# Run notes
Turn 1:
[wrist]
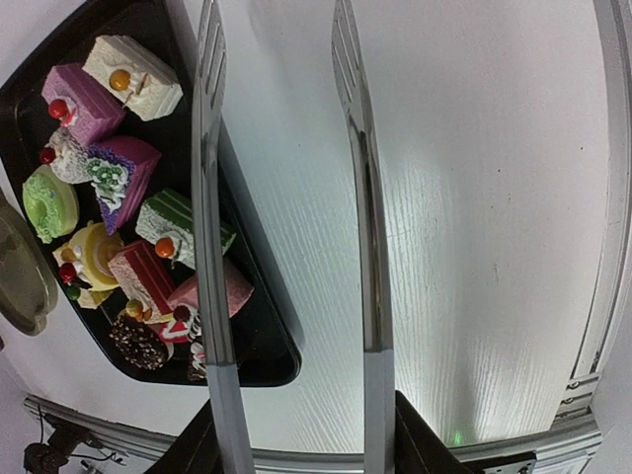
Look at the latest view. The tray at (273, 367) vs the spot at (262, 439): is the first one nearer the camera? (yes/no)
yes
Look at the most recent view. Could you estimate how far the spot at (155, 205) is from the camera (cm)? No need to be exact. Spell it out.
twenty-one centimetres
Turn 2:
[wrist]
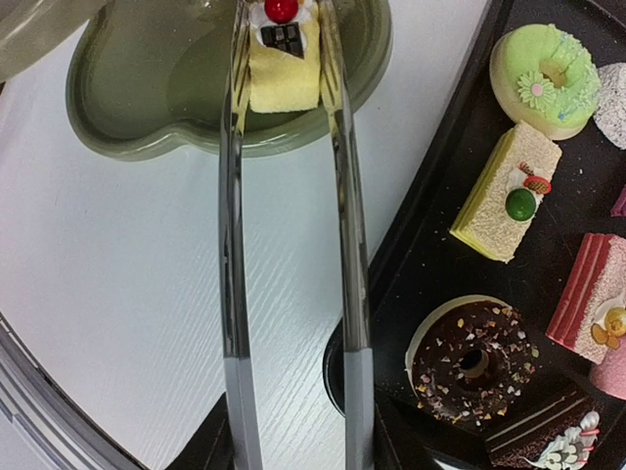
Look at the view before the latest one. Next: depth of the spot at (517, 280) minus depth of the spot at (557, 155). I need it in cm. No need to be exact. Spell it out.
four centimetres
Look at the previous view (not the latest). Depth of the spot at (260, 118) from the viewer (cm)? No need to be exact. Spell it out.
twenty centimetres
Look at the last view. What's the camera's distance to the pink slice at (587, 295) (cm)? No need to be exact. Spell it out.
thirteen centimetres
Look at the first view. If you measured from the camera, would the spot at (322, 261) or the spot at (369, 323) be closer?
the spot at (369, 323)
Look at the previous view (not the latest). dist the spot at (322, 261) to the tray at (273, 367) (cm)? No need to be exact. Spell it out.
twelve centimetres
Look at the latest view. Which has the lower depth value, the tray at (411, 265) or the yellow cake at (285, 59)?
the yellow cake
